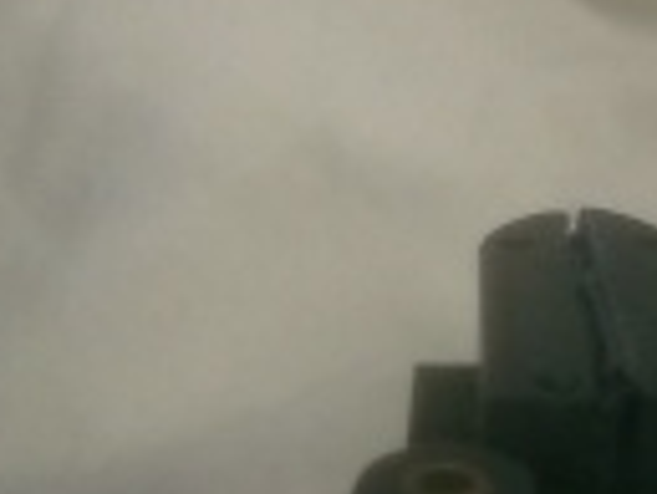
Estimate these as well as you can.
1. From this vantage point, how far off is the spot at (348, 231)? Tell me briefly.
14.0 centimetres from the camera.
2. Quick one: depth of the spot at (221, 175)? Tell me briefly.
Depth: 14.4 centimetres.
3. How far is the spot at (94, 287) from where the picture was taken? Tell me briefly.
Looks like 14.1 centimetres.
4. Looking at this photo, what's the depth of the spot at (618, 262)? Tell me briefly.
Roughly 8.8 centimetres.
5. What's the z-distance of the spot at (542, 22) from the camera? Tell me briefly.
Somewhere near 14.6 centimetres.
